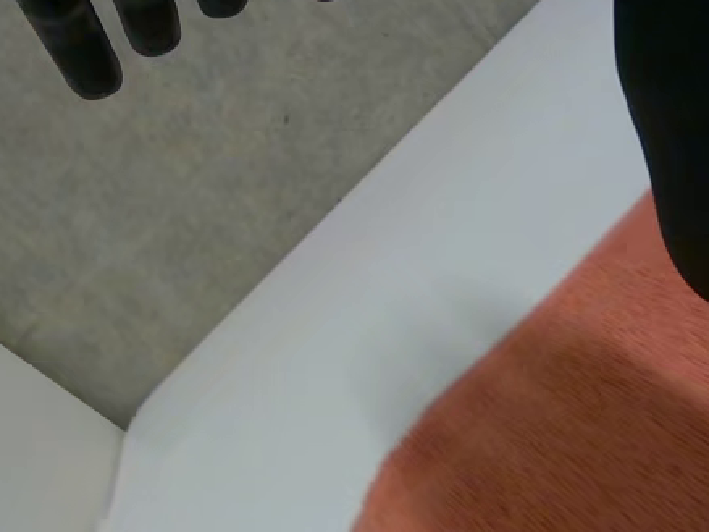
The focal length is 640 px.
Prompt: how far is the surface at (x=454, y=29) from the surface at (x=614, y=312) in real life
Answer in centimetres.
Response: 45.5 centimetres.

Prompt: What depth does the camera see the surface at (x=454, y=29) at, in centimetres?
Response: 64.3 centimetres.

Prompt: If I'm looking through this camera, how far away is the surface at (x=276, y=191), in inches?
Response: 25.7 inches.

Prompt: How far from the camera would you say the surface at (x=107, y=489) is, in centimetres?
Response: 57.0 centimetres.

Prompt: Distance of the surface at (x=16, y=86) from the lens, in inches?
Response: 22.3 inches.

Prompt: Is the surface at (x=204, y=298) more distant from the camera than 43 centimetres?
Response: Yes.

